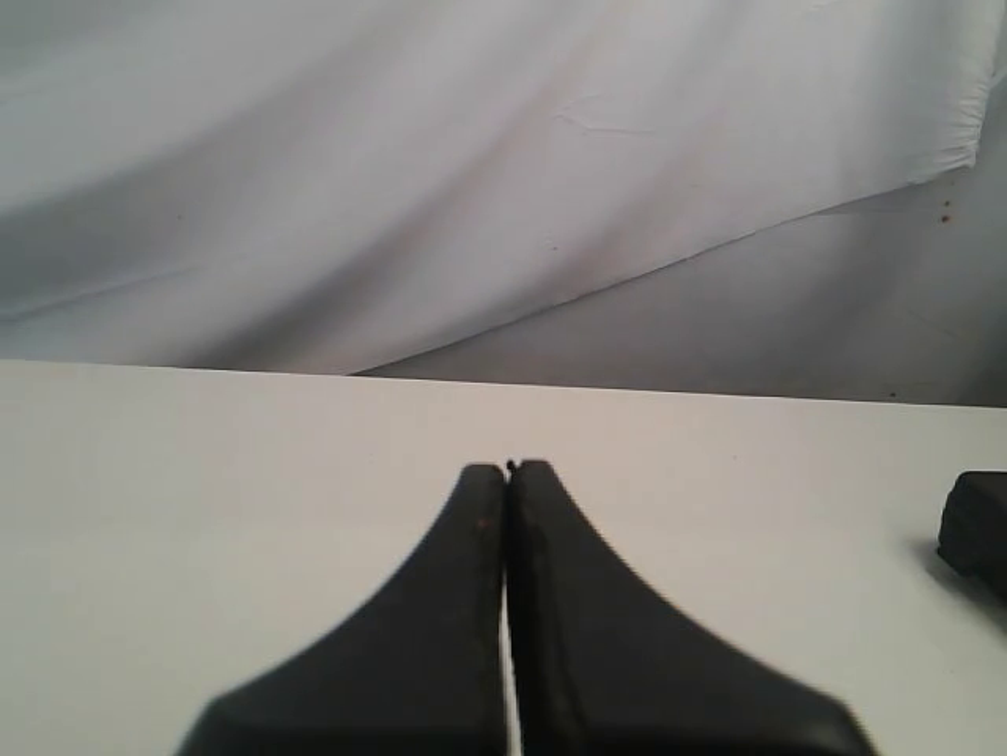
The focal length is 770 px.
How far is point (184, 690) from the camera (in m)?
0.38
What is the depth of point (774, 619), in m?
0.46
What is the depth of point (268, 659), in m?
0.40
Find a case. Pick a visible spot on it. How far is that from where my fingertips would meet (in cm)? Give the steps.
Where the fingertips would meet: at (511, 549), depth ≈ 12.0 cm
Case: at (976, 534), depth ≈ 47.1 cm
Forward = object depth − fingertip depth = 47.1 − 12.0 = 35.1 cm
Right of the fingertips ≈ 28.4 cm
Down from the fingertips ≈ 8.3 cm
Distance = √(forward² + right² + down²) = √(35.1² + 28.4² + 8.3²) = 45.9 cm
